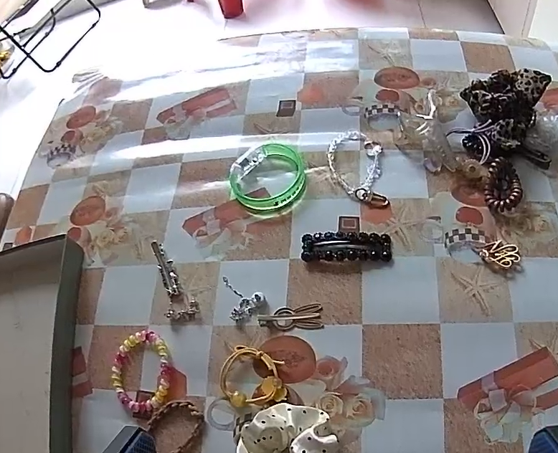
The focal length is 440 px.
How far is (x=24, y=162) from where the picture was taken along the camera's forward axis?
4.961 feet

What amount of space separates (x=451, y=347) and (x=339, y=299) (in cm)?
10.5

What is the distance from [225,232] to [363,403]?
0.211 meters

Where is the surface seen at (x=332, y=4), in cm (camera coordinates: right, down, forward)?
(18.0, -89.9, 160.7)

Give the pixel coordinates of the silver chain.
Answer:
(360, 168)

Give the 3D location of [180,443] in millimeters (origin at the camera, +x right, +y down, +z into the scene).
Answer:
(-89, 179, 336)

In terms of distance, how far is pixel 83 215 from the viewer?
493 mm

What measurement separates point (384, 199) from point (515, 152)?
157 millimetres

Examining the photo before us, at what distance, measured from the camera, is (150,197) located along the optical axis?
482mm

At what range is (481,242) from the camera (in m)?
0.377

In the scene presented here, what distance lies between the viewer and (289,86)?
0.521 meters

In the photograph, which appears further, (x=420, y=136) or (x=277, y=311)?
(x=420, y=136)

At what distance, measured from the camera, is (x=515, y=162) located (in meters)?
0.415

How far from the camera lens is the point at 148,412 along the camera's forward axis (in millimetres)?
357

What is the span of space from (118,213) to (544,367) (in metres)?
0.459

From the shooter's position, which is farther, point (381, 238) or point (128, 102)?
point (128, 102)

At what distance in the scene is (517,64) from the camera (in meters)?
0.483

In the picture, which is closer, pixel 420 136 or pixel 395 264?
pixel 395 264
